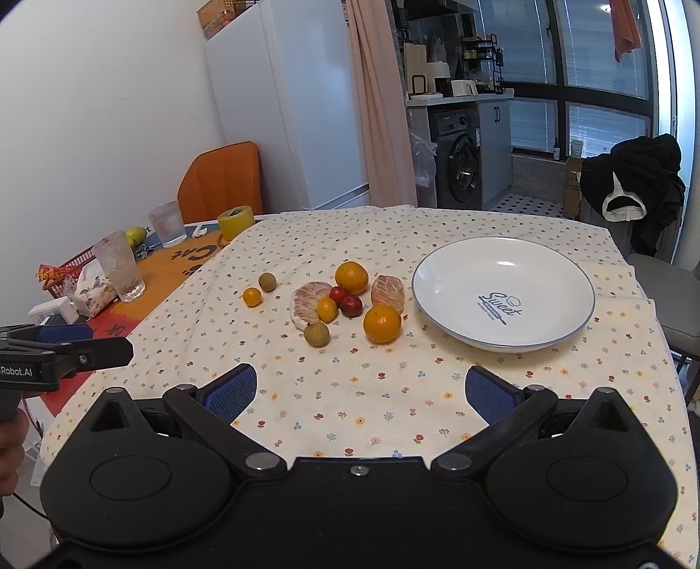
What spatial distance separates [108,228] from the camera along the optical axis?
1039 millimetres

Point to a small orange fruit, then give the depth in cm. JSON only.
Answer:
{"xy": [252, 296], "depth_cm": 42.6}

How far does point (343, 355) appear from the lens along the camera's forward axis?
33.4 centimetres

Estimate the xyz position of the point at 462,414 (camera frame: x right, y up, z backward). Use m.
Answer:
(0.085, -0.104, -0.250)

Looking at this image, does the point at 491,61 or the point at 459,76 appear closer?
the point at 491,61

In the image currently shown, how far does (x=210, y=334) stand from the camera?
39.1cm

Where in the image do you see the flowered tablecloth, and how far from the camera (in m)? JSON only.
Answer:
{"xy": [350, 394], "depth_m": 0.287}

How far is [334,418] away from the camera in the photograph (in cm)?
26.8

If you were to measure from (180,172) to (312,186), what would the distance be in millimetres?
651

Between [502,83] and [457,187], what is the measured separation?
131.7cm

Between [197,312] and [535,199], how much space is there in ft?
9.095

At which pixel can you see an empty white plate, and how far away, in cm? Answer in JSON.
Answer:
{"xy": [503, 292], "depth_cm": 36.5}

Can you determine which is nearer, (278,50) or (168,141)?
(278,50)

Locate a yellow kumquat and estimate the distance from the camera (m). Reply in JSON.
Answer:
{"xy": [327, 309], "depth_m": 0.377}

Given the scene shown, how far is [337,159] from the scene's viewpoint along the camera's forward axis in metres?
1.203

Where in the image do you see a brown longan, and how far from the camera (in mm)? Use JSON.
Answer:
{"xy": [316, 334], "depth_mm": 340}

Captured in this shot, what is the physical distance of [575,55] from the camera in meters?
1.613

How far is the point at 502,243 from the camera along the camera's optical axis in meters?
0.401

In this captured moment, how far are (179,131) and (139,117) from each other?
20.7 centimetres

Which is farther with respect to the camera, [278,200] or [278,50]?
[278,200]

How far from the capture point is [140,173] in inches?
42.94

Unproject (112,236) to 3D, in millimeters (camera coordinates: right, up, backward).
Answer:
(-469, 101, -483)
